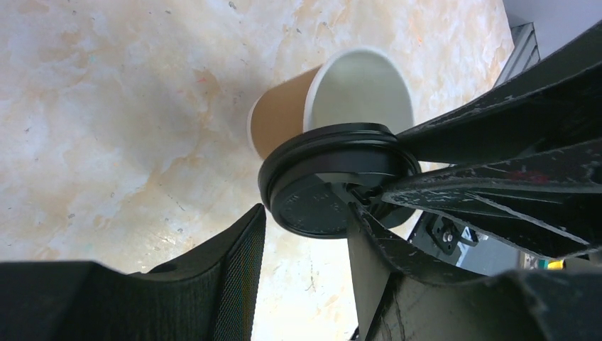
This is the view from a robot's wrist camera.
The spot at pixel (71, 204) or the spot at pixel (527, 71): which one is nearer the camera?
Closer: the spot at pixel (527, 71)
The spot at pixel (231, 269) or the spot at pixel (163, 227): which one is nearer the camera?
Closer: the spot at pixel (231, 269)
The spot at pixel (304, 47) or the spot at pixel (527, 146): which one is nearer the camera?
Closer: the spot at pixel (527, 146)
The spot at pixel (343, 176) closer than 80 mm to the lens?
No.
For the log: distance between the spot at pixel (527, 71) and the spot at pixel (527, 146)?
Best guess: 35 mm.
